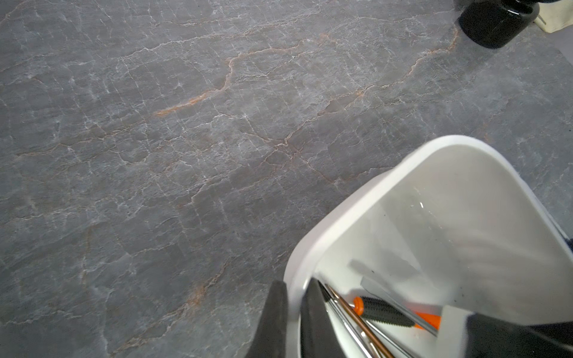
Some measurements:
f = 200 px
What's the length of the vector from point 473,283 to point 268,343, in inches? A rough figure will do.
9 inches
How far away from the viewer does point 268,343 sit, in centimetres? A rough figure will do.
6 centimetres
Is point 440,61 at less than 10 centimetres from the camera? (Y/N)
N
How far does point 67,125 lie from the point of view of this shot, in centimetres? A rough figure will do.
19 centimetres
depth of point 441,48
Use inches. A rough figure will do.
13 inches
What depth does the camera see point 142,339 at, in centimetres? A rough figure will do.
14 centimetres
